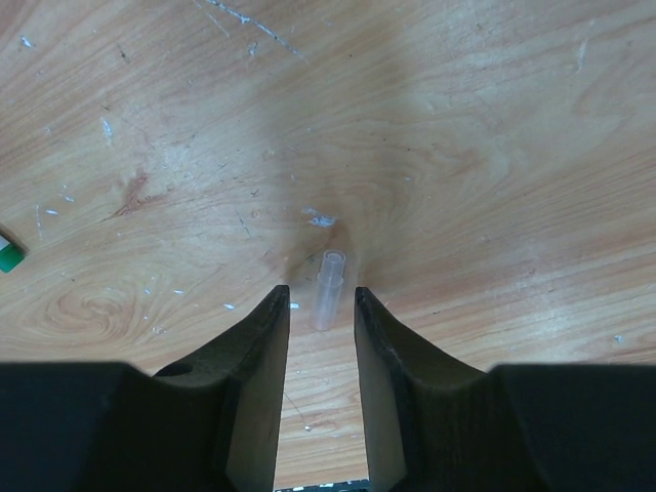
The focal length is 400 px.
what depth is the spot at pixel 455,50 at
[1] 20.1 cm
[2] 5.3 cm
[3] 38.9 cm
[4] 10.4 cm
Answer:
4
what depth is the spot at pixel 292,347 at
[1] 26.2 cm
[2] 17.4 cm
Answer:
2
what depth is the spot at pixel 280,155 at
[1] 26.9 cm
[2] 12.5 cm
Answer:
2
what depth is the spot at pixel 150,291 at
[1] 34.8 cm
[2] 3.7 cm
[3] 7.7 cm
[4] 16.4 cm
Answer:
4
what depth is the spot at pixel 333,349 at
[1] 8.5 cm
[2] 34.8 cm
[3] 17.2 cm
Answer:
3
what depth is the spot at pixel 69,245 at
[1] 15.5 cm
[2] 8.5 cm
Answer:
1
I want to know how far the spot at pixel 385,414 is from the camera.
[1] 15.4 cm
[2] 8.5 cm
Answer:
2
